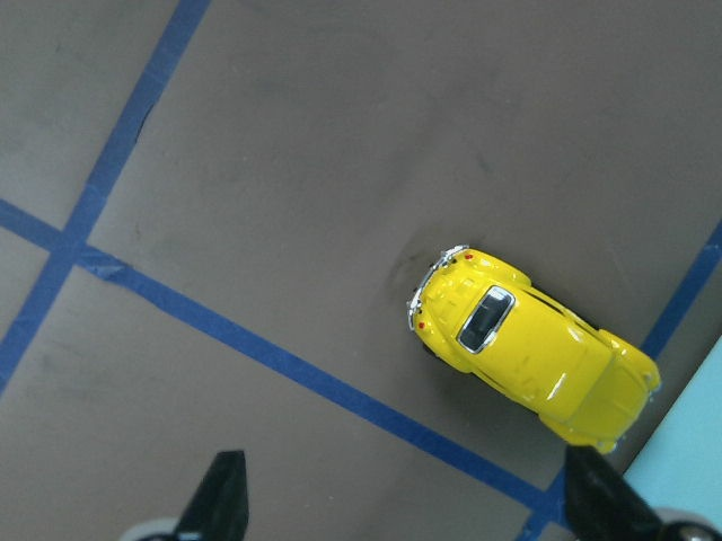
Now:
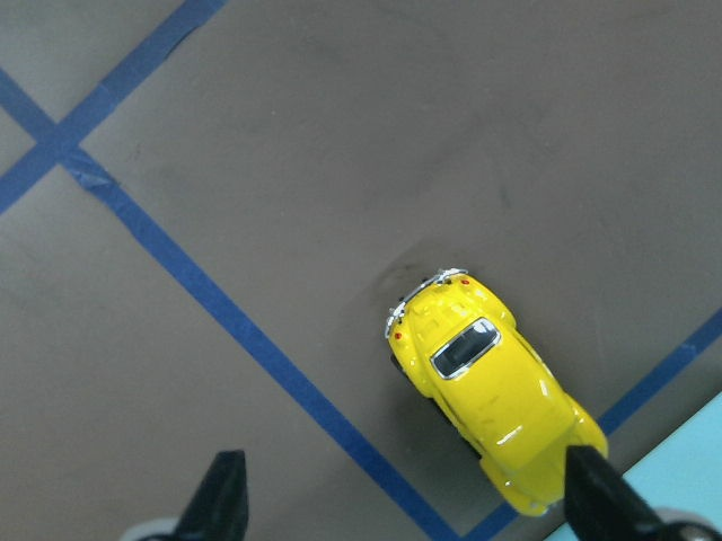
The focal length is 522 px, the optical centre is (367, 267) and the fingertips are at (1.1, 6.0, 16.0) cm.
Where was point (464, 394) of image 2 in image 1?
[497, 363]
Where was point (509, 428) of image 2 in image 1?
[553, 380]
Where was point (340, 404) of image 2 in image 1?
[390, 401]
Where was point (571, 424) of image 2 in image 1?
[610, 360]
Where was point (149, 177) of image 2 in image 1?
[155, 252]
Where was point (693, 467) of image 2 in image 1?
out of view
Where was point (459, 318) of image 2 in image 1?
[473, 291]
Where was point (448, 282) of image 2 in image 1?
[453, 261]
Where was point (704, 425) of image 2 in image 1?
out of view
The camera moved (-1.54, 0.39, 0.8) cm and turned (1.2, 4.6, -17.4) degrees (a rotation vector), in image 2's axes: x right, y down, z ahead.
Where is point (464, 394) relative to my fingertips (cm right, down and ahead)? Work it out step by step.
Match in image 1: (497, 363)
Lens distortion: small
With the camera's turn undone = (497, 363) rotated by (-1.2, -4.6, 17.4) degrees = (419, 401)
Parallax in x = 419 - 464 = -45 px
Pixels from centre = 419 - 367 = 52 px
Depth = (focal length * move right - pixels from centre * move ahead) / parallax = (522 * (-1.54) - 52 * 0.8) / (-45) = (-803.88 - 41.6) / (-45) = -845.48 / (-45) = 18.8 cm
Right of the camera = (x - centre x) * depth / focal length = (464 - 367) * 18.8 / 522 = 3.5 cm
Down from the camera = (y - centre y) * depth / focal length = (394 - 267) * 18.8 / 522 = 4.6 cm
Offset = (right, down, depth) - fingertips = (3.5, 4.6, 18.8) - (1.1, 6.0, 16.0) = (2.4, -1.4, 2.8) cm
Would closing now pinch that exact spot? no
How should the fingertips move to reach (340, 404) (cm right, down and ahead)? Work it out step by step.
Match in image 1: (390, 401)
Lens distortion: small
With the camera's turn undone = (390, 401) rotated by (-1.2, -4.6, 17.4) degrees = (306, 407)
Parallax in x = 306 - 340 = -34 px
Pixels from centre = 306 - 367 = -61 px
Depth = (focal length * move right - pixels from centre * move ahead) / parallax = (522 * (-1.54) - (-61) * 0.8) / (-34) = (-803.88 - (-48.8)) / (-34) = -755.08 / (-34) = 22.2 cm
Right of the camera = (x - centre x) * depth / focal length = (340 - 367) * 22.2 / 522 = -1.1 cm
Down from the camera = (y - centre y) * depth / focal length = (404 - 267) * 22.2 / 522 = 5.8 cm
Offset = (right, down, depth) - fingertips = (-1.1, 5.8, 22.2) - (1.1, 6.0, 16.0) = (-2.2, -0.2, 6.2) cm
Would closing now pinch that exact spot? no
